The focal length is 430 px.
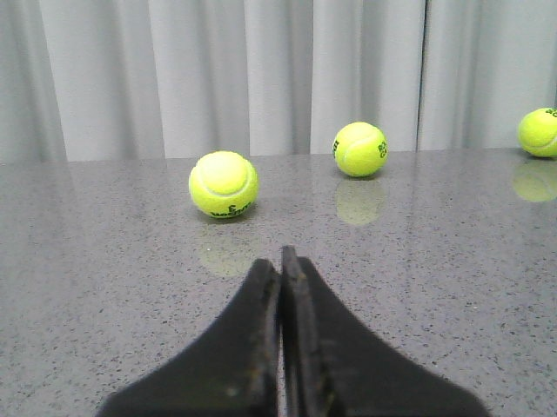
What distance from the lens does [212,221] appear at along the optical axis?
0.43 m

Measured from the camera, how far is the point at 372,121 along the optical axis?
2.203ft

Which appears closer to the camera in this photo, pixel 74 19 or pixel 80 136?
pixel 74 19

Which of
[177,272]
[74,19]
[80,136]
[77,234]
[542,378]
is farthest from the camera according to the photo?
[80,136]

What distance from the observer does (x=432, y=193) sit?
0.48m

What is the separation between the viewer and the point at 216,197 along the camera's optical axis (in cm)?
41.2

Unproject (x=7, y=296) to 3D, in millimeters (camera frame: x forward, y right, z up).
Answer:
(317, -200, -79)

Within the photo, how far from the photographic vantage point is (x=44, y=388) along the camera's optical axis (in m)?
0.23

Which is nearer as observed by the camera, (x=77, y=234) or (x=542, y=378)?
(x=542, y=378)

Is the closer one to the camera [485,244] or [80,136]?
[485,244]

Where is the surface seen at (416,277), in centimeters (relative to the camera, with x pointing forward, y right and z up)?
(31.1, 10.0, -6.4)

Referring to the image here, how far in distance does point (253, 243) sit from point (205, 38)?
15.33 inches

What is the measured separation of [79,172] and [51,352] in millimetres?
441

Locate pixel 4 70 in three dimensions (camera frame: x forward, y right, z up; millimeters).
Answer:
(655, -418, 181)

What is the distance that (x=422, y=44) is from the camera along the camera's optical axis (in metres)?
0.63

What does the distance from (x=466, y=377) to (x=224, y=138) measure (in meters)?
0.54

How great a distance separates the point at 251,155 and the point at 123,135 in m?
0.21

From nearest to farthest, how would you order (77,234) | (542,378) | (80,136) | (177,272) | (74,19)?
(542,378), (177,272), (77,234), (74,19), (80,136)

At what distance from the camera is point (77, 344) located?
260 mm

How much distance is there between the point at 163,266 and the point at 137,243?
59 millimetres

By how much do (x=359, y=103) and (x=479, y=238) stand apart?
344 mm

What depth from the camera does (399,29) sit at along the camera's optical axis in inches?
24.22

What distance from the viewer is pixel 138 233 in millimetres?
417
